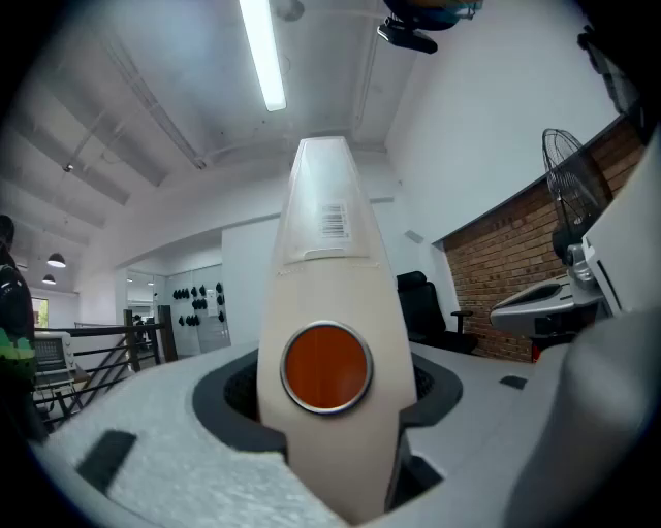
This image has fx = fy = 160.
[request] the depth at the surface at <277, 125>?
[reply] 169.7 cm.
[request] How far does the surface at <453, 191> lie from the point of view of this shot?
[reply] It's about 117.8 cm away.
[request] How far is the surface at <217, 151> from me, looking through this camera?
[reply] Depth: 162.3 cm.
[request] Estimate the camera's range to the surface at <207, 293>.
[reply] Approximately 345.7 cm.
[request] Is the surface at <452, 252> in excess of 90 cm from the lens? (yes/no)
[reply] Yes
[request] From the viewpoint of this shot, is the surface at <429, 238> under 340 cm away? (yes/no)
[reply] Yes
